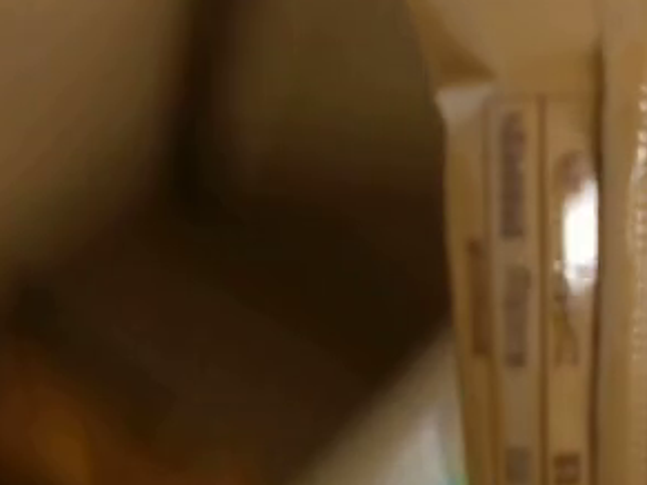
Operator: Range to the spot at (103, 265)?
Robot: 20.5 inches from the camera.
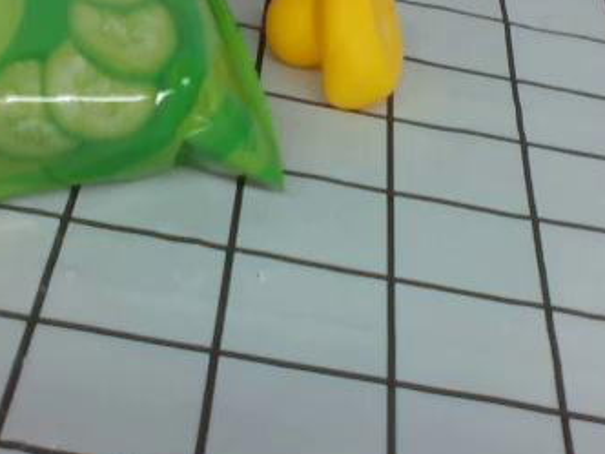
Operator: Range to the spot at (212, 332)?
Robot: 11.7 inches from the camera.
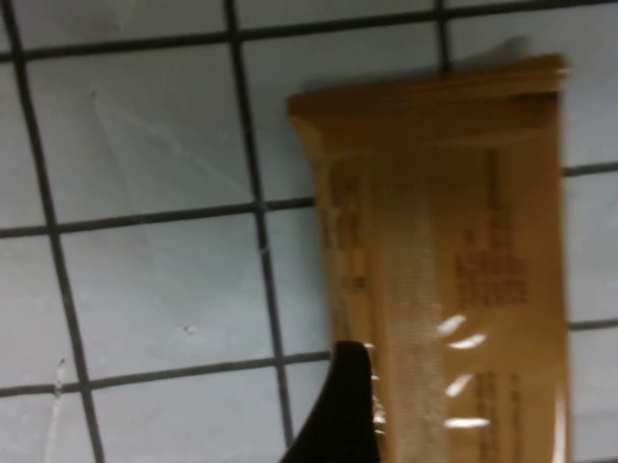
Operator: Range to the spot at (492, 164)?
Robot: 5.5 inches from the camera.
